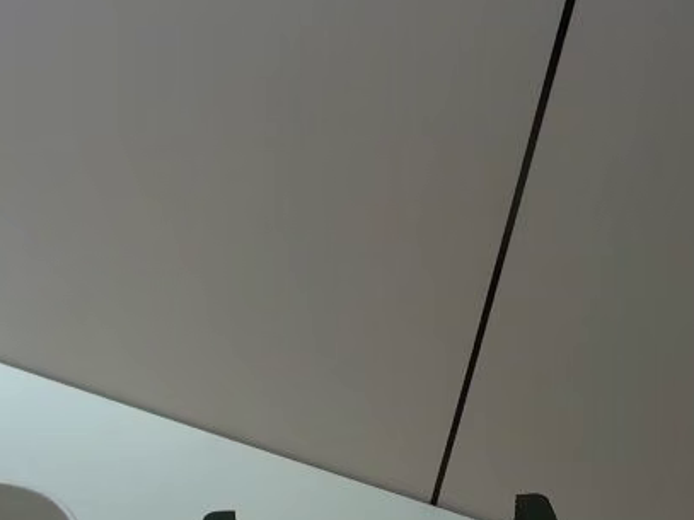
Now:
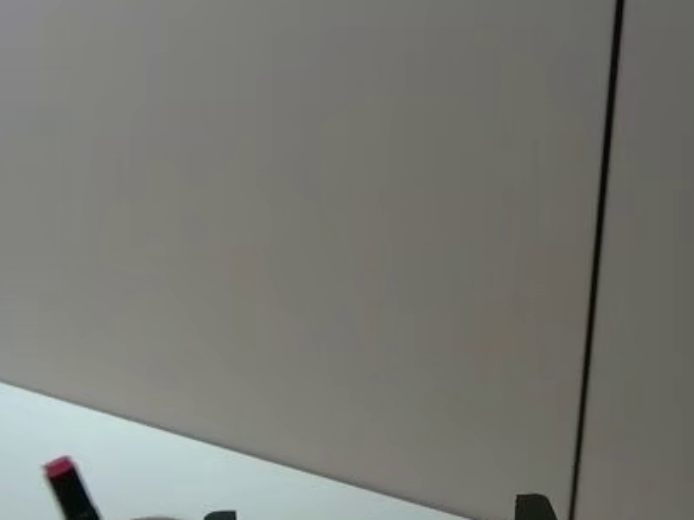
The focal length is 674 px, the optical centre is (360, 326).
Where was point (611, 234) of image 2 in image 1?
[526, 195]
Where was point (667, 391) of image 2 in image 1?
[554, 359]
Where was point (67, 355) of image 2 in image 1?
out of view
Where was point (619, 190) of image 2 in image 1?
[544, 149]
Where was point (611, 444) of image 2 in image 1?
[490, 406]
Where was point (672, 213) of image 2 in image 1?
[592, 182]
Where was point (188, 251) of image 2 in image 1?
[24, 149]
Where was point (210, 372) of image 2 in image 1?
[42, 296]
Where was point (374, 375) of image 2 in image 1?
[244, 317]
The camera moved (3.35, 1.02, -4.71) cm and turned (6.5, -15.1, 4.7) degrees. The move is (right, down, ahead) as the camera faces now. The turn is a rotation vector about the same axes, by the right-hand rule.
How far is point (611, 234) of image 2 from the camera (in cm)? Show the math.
Match in image 1: (526, 195)
Lens distortion: small
Without the rotation = (526, 195) rotated by (-6.5, 15.1, -4.7) degrees = (718, 242)
Shift in x = 718 − 611 = 107 px
Pixels from centre = 718 − 360 = 358 px
Depth = (focal length × move right − pixels from centre × move ahead) ÷ shift = (674 × 3.35 − 358 × (-4.71)) ÷ 107 = (2257.9 − (-1686.18)) ÷ 107 = 3944.08 ÷ 107 = 36.9 cm
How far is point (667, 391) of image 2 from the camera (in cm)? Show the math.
Match in image 1: (554, 359)
Lens distortion: small
Without the rotation = (554, 359) rotated by (-6.5, 15.1, -4.7) degrees = (777, 419)
Shift in x = 777 − 667 = 110 px
Pixels from centre = 777 − 360 = 417 px
Depth = (focal length × move right − pixels from centre × move ahead) ÷ shift = (674 × 3.35 − 417 × (-4.71)) ÷ 110 = (2257.9 − (-1964.07)) ÷ 110 = 4221.97 ÷ 110 = 38.4 cm
